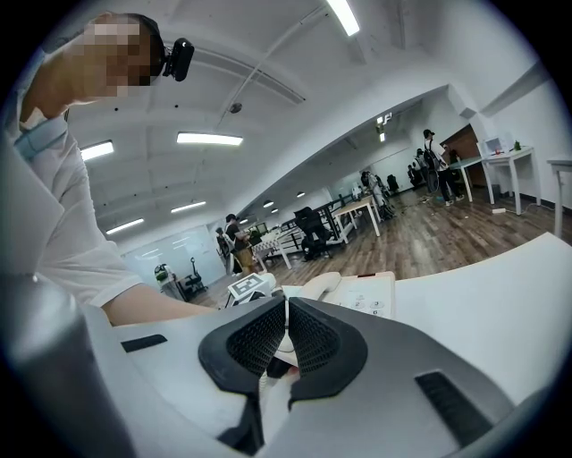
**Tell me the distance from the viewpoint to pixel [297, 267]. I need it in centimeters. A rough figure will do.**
Roughly 279cm.

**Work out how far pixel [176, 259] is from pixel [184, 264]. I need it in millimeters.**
They're about 320mm apart.

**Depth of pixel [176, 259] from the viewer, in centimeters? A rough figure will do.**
381cm from the camera.

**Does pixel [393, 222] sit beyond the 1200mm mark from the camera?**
Yes

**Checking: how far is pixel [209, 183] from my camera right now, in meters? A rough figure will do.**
4.46m, roughly.

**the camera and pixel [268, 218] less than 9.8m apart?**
Yes

